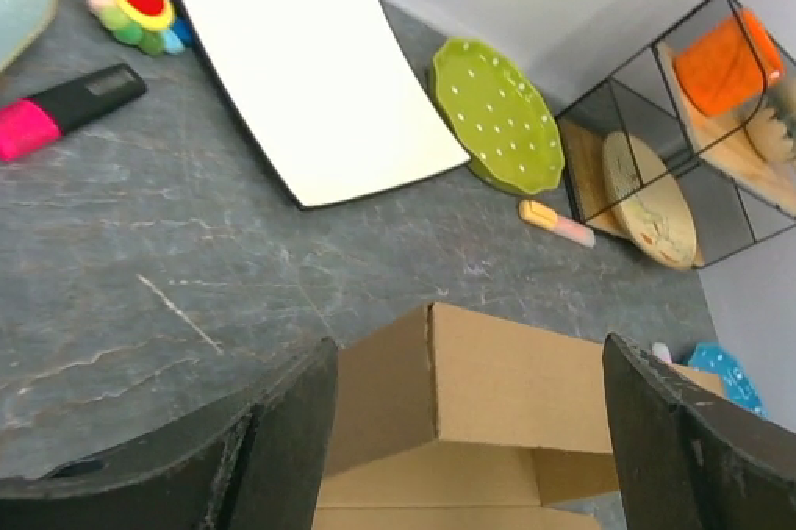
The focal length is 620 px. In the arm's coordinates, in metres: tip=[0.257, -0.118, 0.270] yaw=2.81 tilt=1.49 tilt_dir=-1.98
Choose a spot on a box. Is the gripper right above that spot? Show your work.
Box: at (473, 415)
Spot straight below the gripper: (139, 519)
Error right in the picture ≈ 0.072 m
Error up in the picture ≈ 0.025 m
Picture right, in the arm's axes = (cos(yaw), sin(yaw)) = (cos(2.81), sin(2.81)) = (-0.946, 0.326)
Picture up, in the arm's axes = (-sin(yaw), cos(yaw)) = (-0.326, -0.946)
Move = error right · picture right + error up · picture up = 0.072 · (-0.946, 0.326) + 0.025 · (-0.326, -0.946) = (-0.076, 0.000) m
Target = tip + move = (0.257, -0.118) + (-0.076, 0.000) = (0.181, -0.118) m
Length of the move = √((-0.076)² + 0.000²) = 0.076 m
Lined up (within 0.02 m)? 0.076 ≥ 0.02, so no
